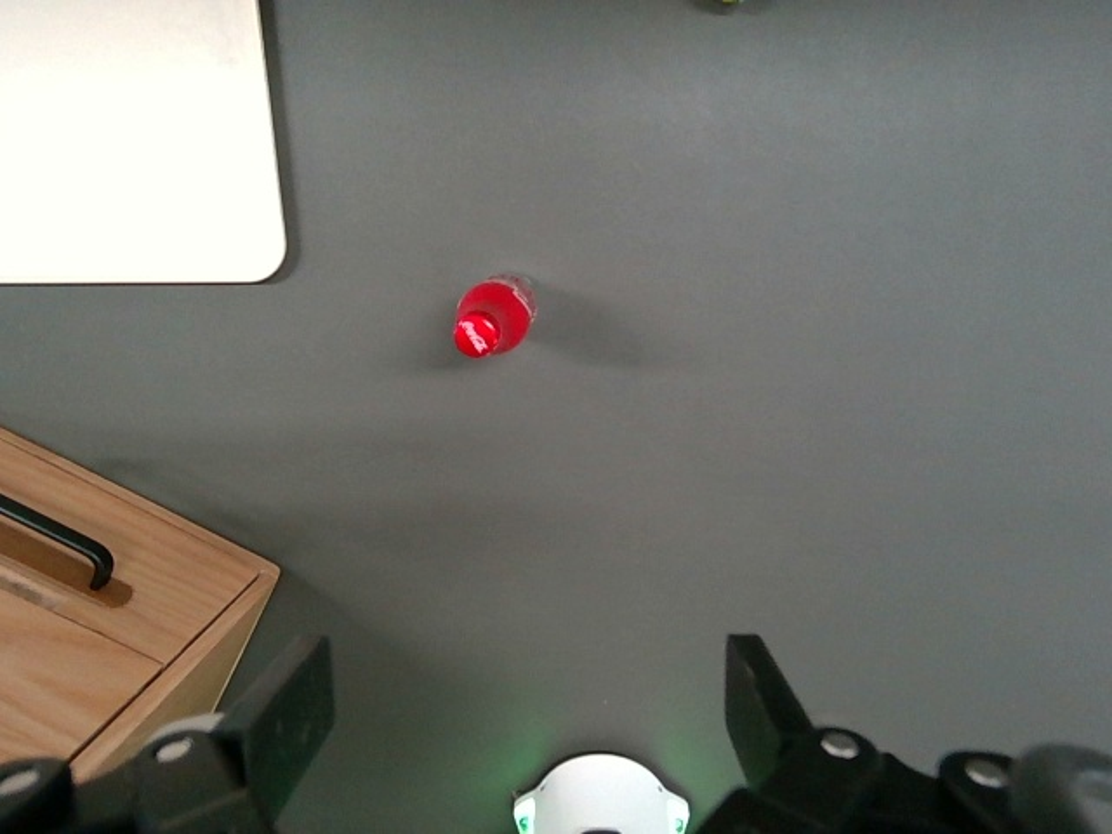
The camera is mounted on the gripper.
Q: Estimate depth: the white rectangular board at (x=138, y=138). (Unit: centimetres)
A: 55.5 centimetres
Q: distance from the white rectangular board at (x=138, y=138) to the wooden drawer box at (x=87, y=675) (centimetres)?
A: 42.6 centimetres
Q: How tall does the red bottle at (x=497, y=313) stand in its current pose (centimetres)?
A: 18.7 centimetres
